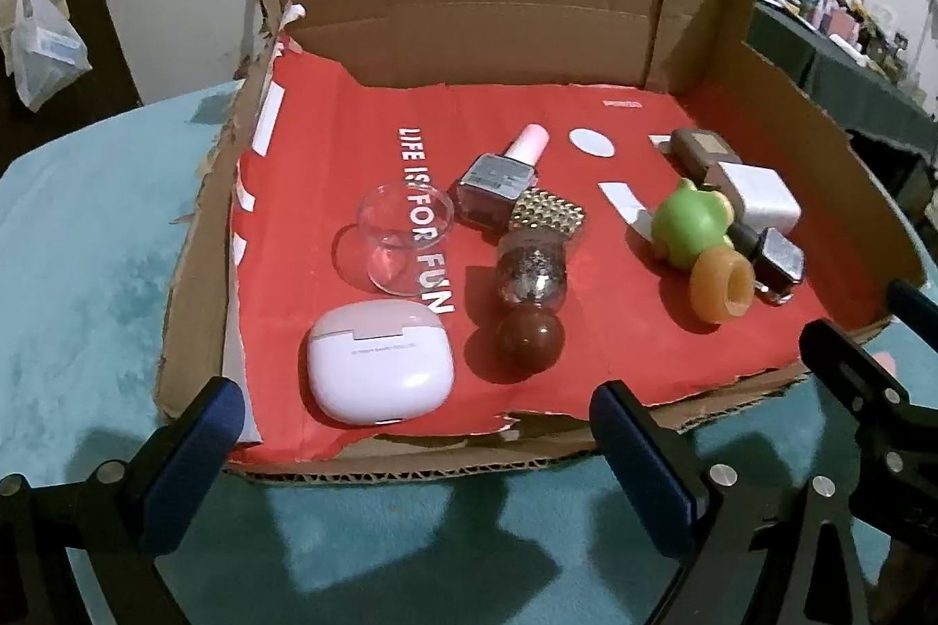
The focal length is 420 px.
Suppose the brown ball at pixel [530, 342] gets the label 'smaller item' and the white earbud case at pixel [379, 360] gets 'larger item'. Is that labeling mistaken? no
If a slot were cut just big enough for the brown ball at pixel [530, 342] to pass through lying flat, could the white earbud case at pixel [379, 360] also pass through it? no
